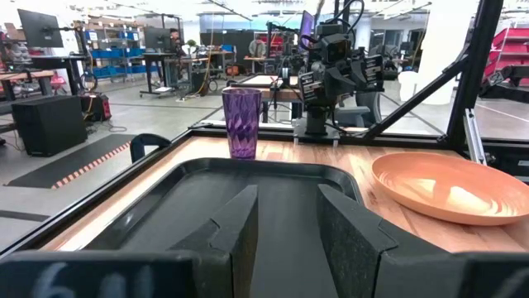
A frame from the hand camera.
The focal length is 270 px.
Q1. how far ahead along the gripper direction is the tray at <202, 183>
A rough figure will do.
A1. Around 37 centimeters forward.

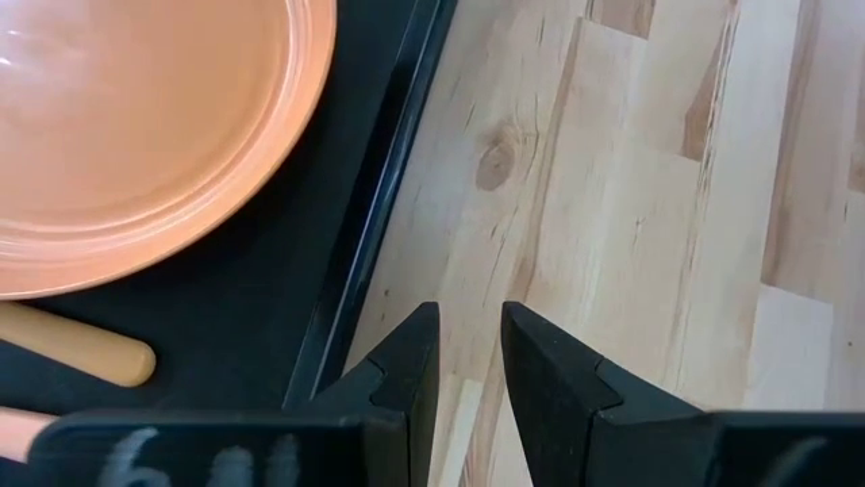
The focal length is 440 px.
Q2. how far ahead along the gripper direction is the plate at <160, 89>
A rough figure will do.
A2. Around 13 centimeters forward.

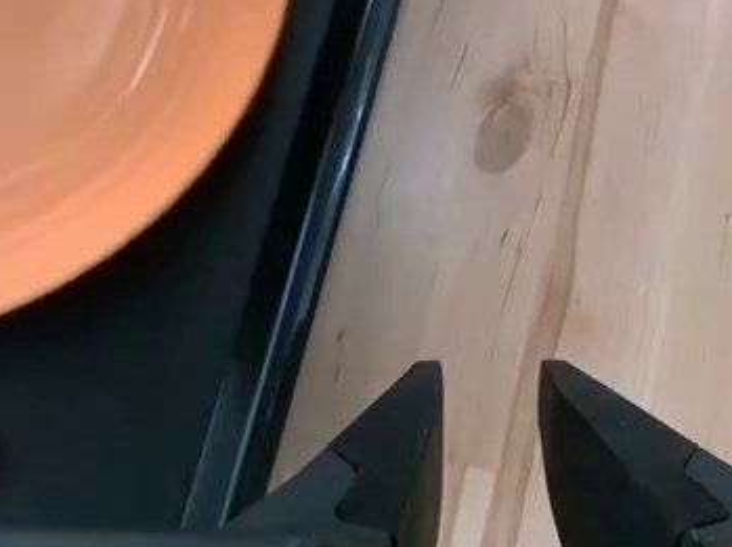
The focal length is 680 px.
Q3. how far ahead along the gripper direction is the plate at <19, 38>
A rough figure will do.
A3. Around 12 centimeters forward.

